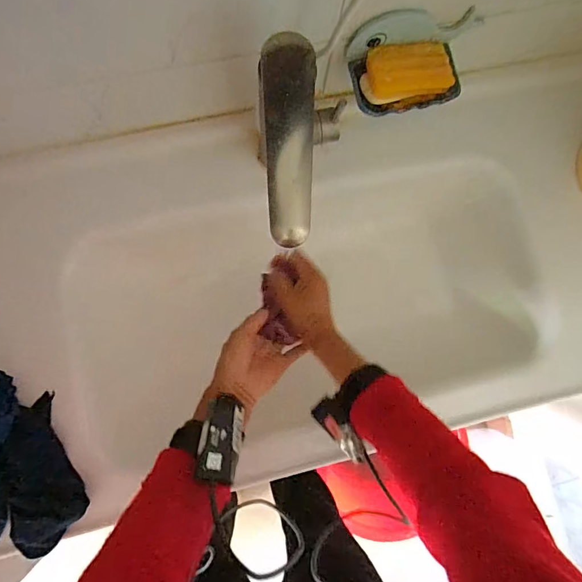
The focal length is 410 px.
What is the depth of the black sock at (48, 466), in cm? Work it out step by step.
Opposite edges: (38, 398), (53, 549)
True size ≈ 17.7 cm
Apparent size = √((53 - 38)² + (549 - 398)²) = 152 px
Distance from the camera = focal length × true size / apparent size = 410 × 17.7 / 152 = 47.7 cm
